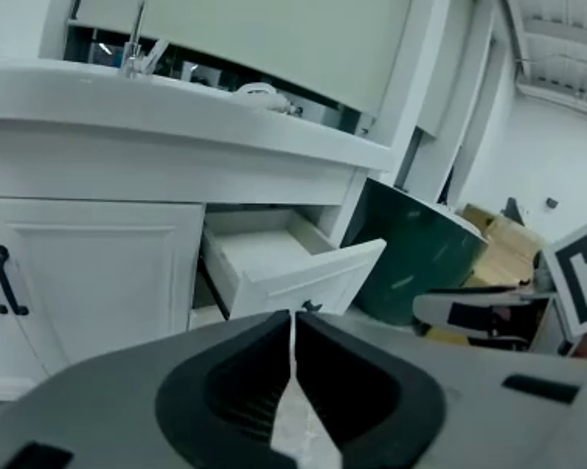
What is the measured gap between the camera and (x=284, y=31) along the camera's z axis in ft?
2.54

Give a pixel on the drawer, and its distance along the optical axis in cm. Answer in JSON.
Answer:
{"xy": [291, 270], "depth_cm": 28.6}

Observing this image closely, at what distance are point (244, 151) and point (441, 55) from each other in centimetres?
213.6

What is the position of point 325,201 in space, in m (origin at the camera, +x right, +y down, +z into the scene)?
(0.064, -0.066, 0.462)

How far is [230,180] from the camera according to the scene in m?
0.32

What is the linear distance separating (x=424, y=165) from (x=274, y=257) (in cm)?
215.1

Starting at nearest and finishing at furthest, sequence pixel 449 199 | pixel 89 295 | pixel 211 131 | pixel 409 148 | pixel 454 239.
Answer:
pixel 211 131, pixel 89 295, pixel 454 239, pixel 409 148, pixel 449 199

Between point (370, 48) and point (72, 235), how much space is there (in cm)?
150.4

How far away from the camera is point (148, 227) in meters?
0.29

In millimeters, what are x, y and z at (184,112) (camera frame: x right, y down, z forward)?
(-114, -124, 208)

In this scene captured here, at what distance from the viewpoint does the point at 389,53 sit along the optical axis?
1.12 m

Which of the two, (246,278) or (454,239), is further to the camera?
(454,239)

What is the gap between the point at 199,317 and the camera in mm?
446

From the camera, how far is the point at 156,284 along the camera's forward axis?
350 millimetres

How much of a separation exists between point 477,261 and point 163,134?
1.08 metres

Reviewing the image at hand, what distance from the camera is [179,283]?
374 millimetres

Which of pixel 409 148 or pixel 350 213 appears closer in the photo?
pixel 350 213

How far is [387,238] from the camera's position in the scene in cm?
91.2
